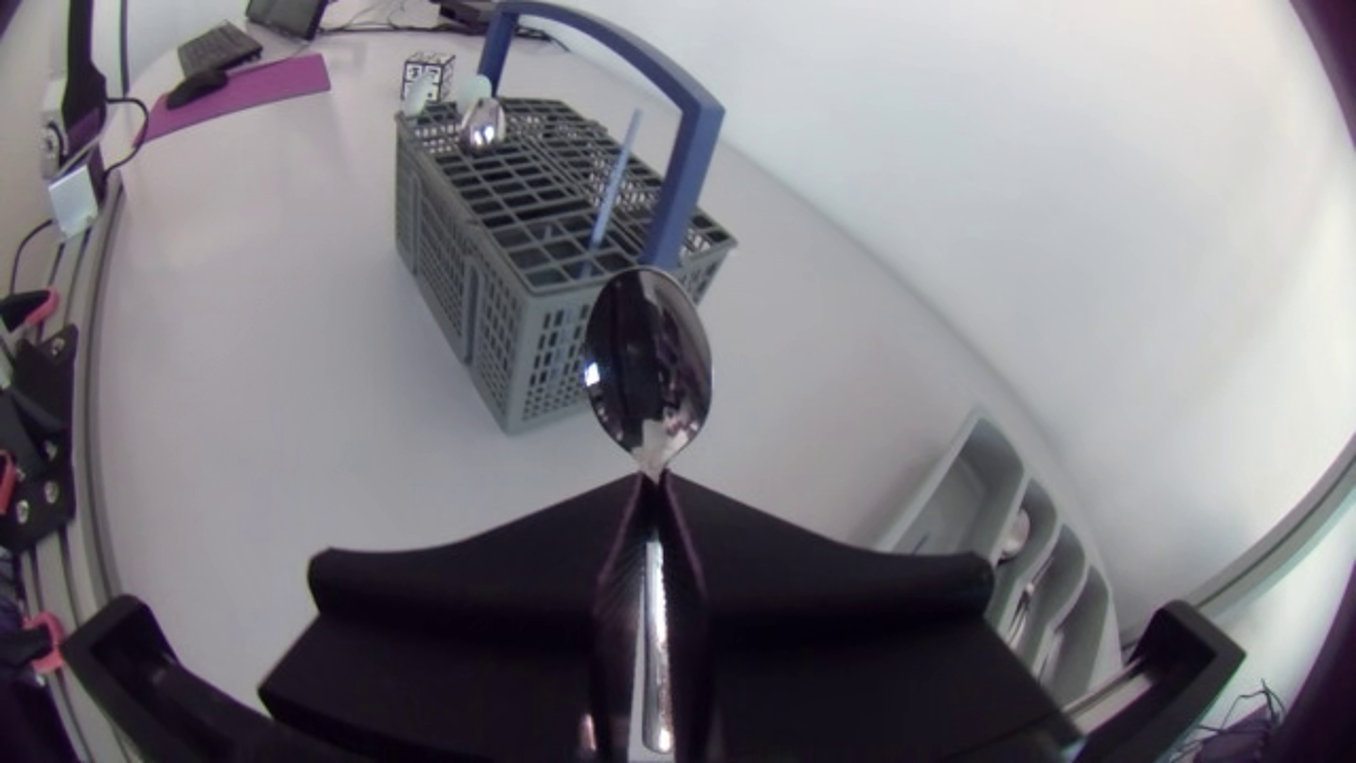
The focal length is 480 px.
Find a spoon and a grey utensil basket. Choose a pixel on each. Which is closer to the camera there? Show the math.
Spoon: at (647, 350), depth: about 9.9 cm
Grey utensil basket: at (496, 210), depth: about 24.2 cm
Depths: 9.9 < 24.2
Closer to the camera: spoon
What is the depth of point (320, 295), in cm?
29.7
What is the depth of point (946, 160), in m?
0.54
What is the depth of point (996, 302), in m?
0.56
